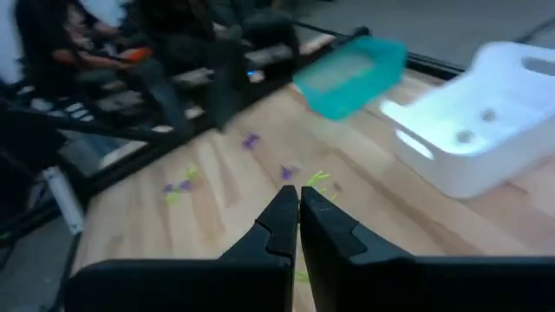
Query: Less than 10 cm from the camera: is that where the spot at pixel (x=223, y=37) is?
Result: no
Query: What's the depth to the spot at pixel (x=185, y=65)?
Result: roughly 23.4 cm
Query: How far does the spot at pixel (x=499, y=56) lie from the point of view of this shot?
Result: roughly 37.2 cm
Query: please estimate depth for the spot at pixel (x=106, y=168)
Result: roughly 68.6 cm
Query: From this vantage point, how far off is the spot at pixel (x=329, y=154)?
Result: roughly 45.6 cm
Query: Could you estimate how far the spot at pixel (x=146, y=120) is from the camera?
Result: roughly 25.1 cm
